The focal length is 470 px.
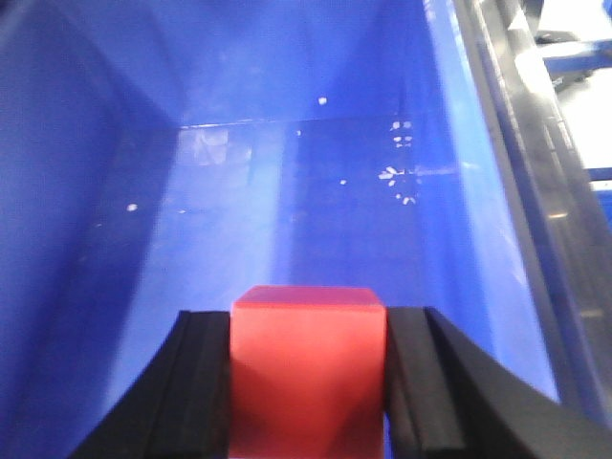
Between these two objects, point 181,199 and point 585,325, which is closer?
point 585,325

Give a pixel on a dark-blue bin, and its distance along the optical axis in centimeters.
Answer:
(287, 192), 45.7 centimeters

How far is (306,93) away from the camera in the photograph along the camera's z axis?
0.490m

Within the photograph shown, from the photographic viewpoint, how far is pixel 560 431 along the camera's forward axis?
65mm

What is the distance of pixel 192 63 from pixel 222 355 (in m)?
0.422

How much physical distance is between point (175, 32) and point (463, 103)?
292mm

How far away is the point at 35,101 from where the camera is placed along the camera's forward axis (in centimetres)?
39.3

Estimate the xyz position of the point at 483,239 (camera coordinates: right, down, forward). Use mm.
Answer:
(79, 11, 212)

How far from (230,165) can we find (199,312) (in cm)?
38.9

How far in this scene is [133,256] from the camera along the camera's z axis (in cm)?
43.1

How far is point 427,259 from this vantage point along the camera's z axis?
0.391 meters

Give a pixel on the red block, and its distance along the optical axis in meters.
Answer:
[306,355], 0.099 meters

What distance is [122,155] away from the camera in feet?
1.671

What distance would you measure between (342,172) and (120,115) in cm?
24.9

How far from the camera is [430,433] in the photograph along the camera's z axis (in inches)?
2.93

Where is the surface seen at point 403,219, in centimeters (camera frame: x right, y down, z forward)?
(8.7, 0.5, 42.4)

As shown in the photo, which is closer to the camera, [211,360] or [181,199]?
[211,360]

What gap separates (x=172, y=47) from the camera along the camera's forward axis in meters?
0.452

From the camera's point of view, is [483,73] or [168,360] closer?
[168,360]
